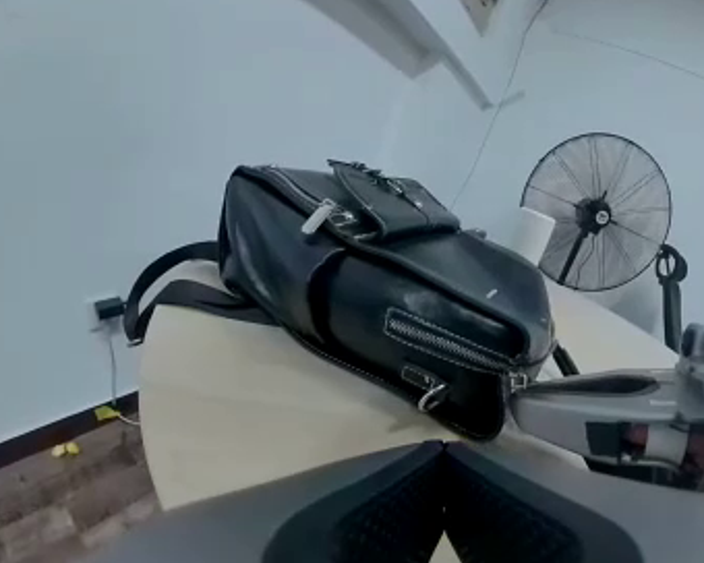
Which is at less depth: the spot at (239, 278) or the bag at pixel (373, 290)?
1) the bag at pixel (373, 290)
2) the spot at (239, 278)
1) the bag at pixel (373, 290)
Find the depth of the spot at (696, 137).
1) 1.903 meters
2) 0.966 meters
2) 0.966 meters
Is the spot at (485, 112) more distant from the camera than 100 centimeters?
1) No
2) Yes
2) Yes
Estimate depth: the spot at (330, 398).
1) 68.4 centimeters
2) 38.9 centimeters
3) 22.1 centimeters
3) 22.1 centimeters
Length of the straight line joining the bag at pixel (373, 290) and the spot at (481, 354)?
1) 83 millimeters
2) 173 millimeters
1) 83 millimeters
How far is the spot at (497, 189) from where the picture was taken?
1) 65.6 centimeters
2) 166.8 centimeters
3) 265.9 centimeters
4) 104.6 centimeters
2) 166.8 centimeters
